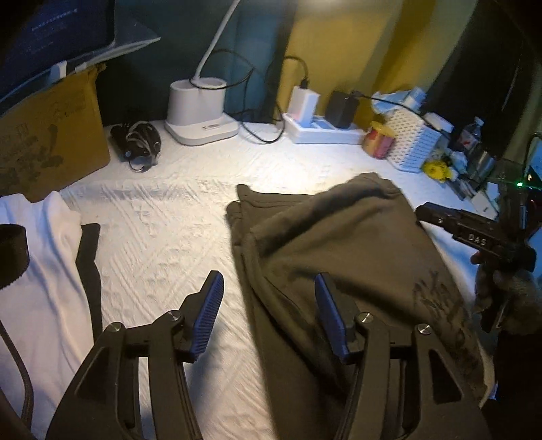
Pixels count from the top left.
Could you work out the distance between the spot at (410,170) and the spot at (305,68) (inches)? No need to be exact. Answer: 12 inches
How much distance separates the camera from the spot at (133,138) (inches)? No need to be exact. Answer: 8 inches
Now find how far the spot at (262,199) is from the spot at (325,284). Give it in inches. No need to be exact. Answer: 5 inches
How much further from the camera does the spot at (262,199) appear to be than the spot at (217,326) (inches)? No need to be exact. Answer: 3 inches
Where along the depth axis is the spot at (325,284), counting from the camera (inches)? No need to be exact. Answer: 4 inches
From this vantage point, how far off is the spot at (368,156) (inches)? No need to be exact. Answer: 14 inches
Is the spot at (410,170) at less than 30 inches from the camera? Answer yes or no. Answer: yes
